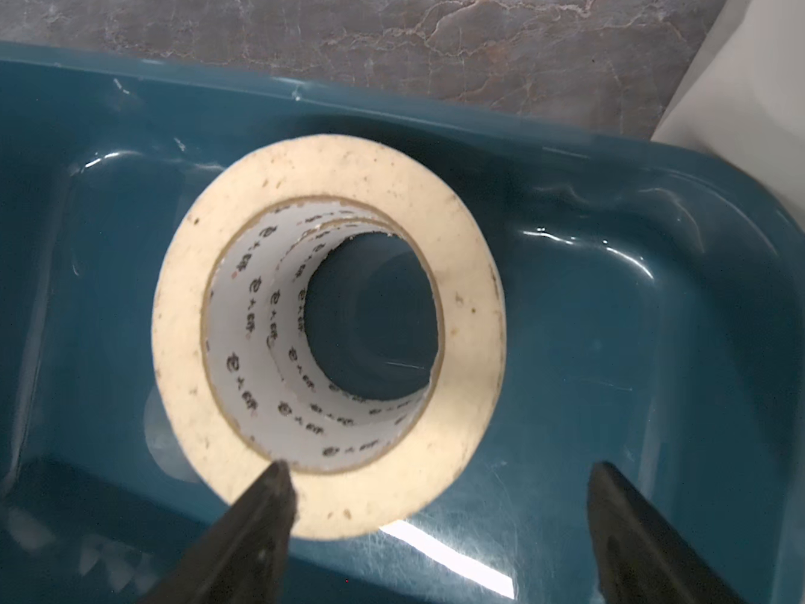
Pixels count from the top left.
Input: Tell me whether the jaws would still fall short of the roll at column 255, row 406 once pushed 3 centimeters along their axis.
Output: yep
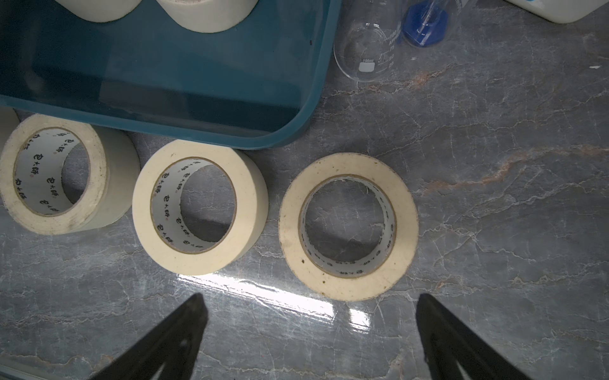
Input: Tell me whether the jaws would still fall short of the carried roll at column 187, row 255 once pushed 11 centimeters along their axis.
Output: nope
